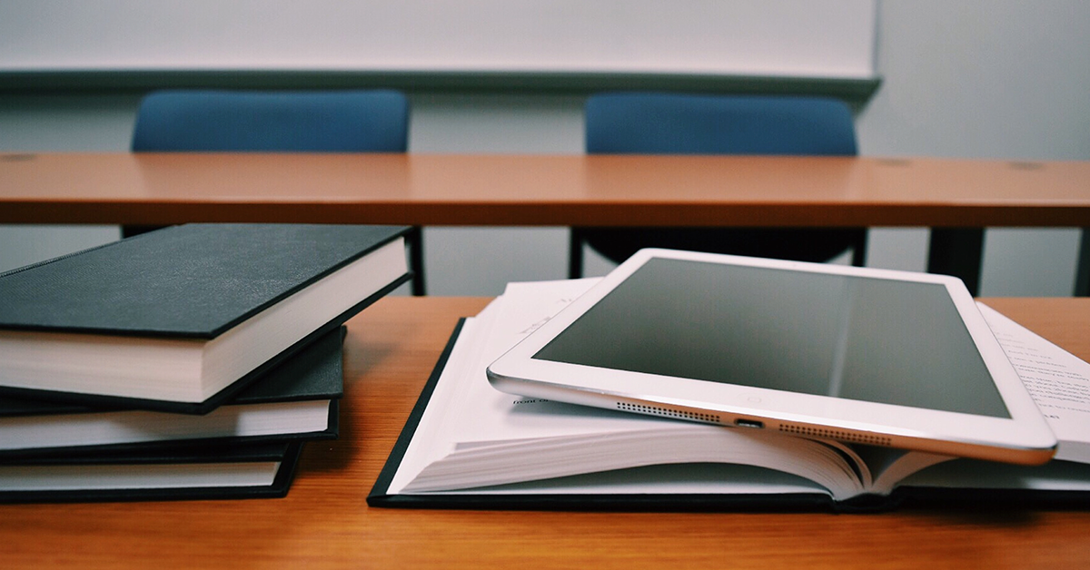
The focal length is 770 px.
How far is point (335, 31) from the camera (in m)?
1.468
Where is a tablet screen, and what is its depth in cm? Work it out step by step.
Location: (785, 334)
Endpoints: (579, 318), (981, 359)
Size in the image = sqrt((981 - 579)^2 + (359 - 318)^2) = 404 px
Physical size: about 15.5 cm
Distance = focal length * physical size / size in the image = 770 * 15.5 / 404 = 29.5 cm
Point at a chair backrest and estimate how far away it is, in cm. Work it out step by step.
Location: (273, 121)
Endpoints: (136, 121), (407, 121)
Size in the image = 407 - 136 = 271 px
Physical size: about 38.2 cm
Distance = focal length * physical size / size in the image = 770 * 38.2 / 271 = 108.5 cm
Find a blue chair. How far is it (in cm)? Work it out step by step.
Location: (718, 139)
Endpoints: (588, 152), (854, 153)
Size in the image = sqrt((854 - 588)^2 + (153 - 152)^2) = 266 px
Physical size: about 38.0 cm
Distance = focal length * physical size / size in the image = 770 * 38.0 / 266 = 110.0 cm
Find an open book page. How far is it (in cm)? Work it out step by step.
Location: (576, 430)
Endpoints: (431, 401), (867, 473)
Size in the image = sqrt((867 - 431)^2 + (473 - 401)^2) = 442 px
Physical size: about 14.5 cm
Distance = focal length * physical size / size in the image = 770 * 14.5 / 442 = 25.3 cm
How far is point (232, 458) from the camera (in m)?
0.255
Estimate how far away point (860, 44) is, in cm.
150.5
